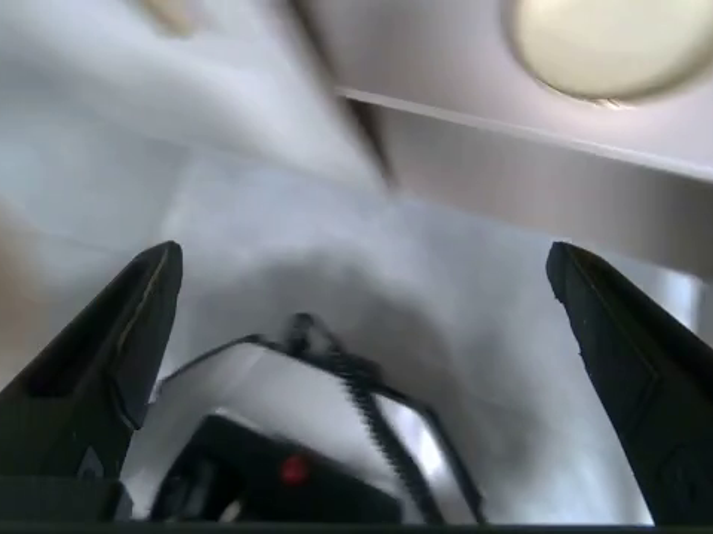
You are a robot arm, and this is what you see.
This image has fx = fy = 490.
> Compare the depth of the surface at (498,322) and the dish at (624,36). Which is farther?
Probably the surface at (498,322).
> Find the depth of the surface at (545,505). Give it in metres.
Depth: 0.676 metres.
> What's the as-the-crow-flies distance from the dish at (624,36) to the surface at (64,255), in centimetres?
I get 73.4 centimetres.
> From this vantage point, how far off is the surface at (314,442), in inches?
Looks like 30.0 inches.
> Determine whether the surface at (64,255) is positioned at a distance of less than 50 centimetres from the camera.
Nope
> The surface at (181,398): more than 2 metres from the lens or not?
Nope
